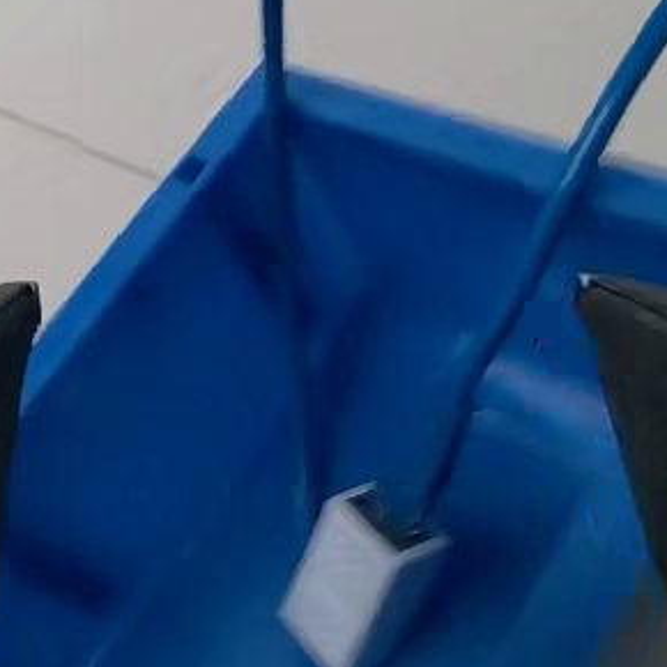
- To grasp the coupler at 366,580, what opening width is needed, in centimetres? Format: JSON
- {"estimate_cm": 2.4}
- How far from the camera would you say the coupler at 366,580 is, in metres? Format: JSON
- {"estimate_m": 0.177}
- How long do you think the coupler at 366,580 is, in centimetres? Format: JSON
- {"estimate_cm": 3.5}
